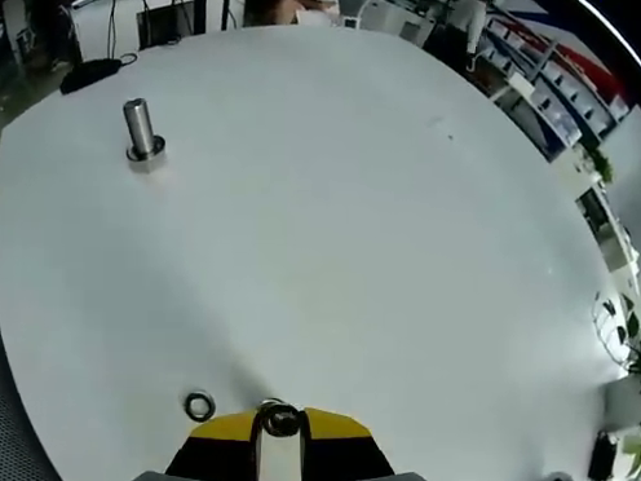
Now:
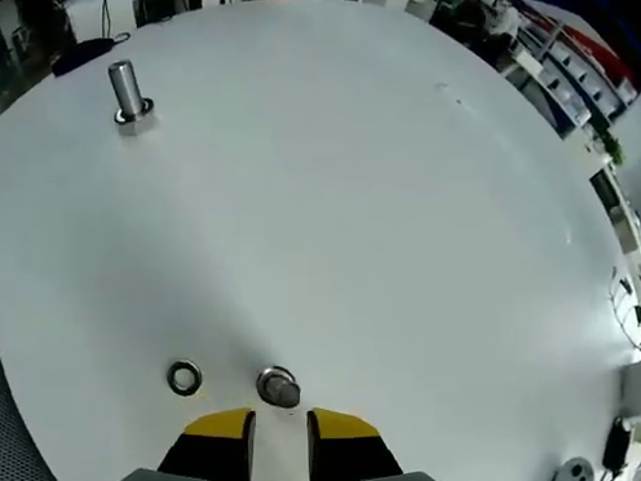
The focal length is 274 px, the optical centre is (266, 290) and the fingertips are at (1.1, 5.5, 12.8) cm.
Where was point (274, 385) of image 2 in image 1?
[276, 418]
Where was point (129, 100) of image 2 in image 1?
[143, 139]
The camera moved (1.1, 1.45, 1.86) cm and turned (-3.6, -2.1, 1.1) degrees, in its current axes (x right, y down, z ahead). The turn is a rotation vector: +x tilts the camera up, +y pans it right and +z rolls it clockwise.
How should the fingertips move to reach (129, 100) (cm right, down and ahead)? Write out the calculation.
In image 1: (143, 139)
Lens distortion: too large to triangulate
Estimated depth ≈ 15.5 cm
Right of the camera ≈ -10.7 cm
Down from the camera ≈ -14.8 cm
From the fingertips = (right, down, depth) − fingertips = (-10.7, -14.8, 15.5) − (1.1, 5.5, 12.8) = (-11.8, -20.3, 2.7) cm
Is that point where the fingertips would close? no
